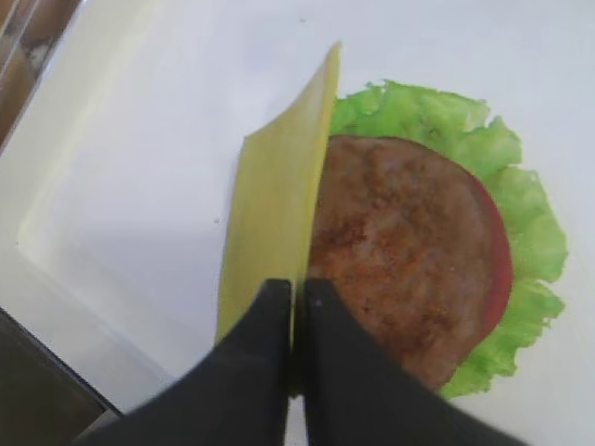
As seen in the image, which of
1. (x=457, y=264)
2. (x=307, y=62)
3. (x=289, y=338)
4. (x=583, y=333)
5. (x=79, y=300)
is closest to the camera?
(x=289, y=338)

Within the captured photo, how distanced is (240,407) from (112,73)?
0.769ft

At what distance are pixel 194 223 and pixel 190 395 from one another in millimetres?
177

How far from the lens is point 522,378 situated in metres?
0.199

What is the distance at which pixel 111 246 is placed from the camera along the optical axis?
0.256 meters

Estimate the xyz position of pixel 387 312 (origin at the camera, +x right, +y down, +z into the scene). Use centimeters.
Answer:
(2.9, 2.9, 17.2)

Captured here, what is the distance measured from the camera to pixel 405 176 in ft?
0.568

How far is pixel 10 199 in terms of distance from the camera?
0.858ft

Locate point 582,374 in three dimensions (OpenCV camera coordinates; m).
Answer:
(0.103, 0.055, 0.194)

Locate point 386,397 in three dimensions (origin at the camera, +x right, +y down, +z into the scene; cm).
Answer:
(1.2, 2.3, 7.0)

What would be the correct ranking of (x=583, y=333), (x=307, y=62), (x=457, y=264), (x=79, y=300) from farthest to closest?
(x=79, y=300), (x=307, y=62), (x=583, y=333), (x=457, y=264)

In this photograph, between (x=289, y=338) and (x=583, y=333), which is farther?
(x=583, y=333)

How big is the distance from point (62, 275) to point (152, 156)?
0.244 feet

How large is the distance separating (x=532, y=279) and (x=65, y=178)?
0.217m

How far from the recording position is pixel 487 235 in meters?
0.168

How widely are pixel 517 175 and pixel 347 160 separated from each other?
5.9cm

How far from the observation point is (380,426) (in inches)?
2.40

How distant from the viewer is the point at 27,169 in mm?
260

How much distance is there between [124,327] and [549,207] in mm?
188

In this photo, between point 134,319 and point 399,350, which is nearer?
point 399,350

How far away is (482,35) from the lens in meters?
0.212

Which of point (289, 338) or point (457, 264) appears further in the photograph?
point (457, 264)

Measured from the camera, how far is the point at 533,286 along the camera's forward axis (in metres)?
0.181
